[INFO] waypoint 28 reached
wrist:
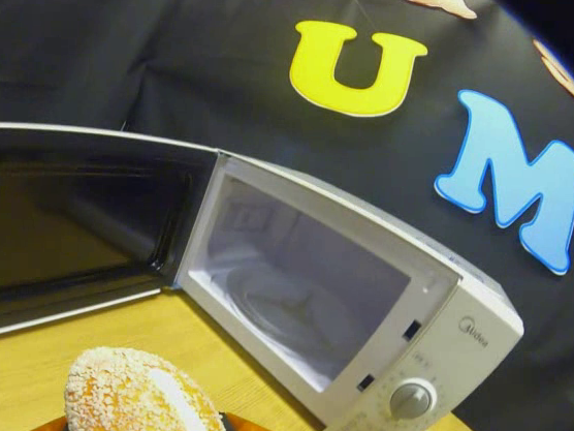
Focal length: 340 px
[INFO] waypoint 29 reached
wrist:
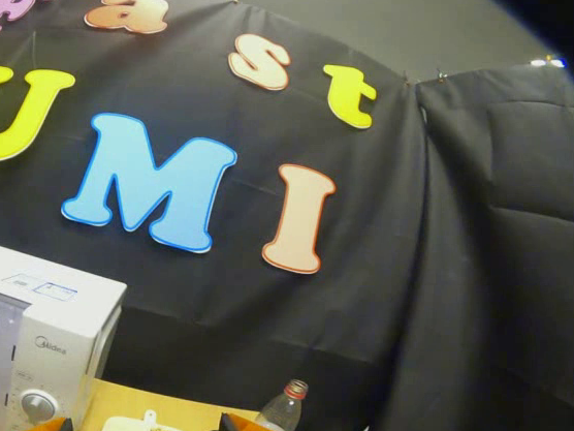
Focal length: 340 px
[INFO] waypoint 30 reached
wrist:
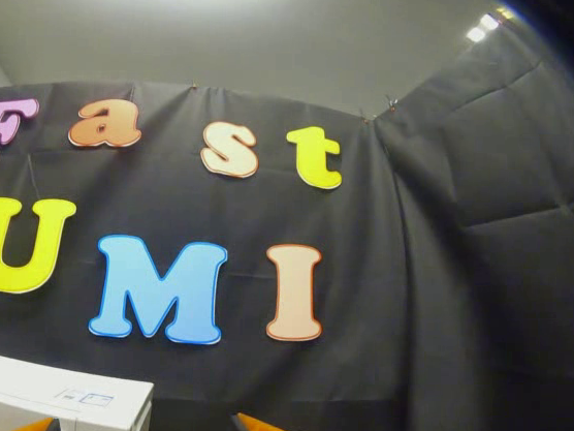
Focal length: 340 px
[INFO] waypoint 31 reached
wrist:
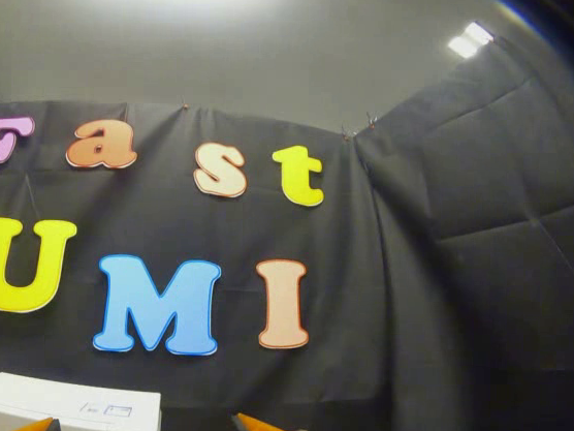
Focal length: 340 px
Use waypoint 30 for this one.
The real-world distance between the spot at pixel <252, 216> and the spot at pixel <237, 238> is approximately 9.8 centimeters.
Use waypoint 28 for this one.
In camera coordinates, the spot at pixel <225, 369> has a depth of 35.8 centimeters.
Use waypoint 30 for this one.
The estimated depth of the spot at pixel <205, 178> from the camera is 99.6 centimeters.
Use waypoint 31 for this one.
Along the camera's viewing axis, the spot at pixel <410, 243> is 107.0 centimeters out.
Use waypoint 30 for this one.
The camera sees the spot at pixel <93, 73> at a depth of 230.0 centimeters.
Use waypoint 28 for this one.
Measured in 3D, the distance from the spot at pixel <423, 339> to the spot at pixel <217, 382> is 23.8 centimeters.
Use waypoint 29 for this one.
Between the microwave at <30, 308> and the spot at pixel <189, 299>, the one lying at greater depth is the spot at pixel <189, 299>.
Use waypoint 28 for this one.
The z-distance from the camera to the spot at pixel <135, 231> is 36.8 centimeters.
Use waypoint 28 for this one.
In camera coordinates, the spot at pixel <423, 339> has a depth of 25.5 centimeters.
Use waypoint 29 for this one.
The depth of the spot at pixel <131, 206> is 66.4 centimeters.
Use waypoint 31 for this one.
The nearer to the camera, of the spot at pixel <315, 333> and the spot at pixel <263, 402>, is the spot at pixel <263, 402>.
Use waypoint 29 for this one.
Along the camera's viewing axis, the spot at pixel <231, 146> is 81.0 centimeters out.
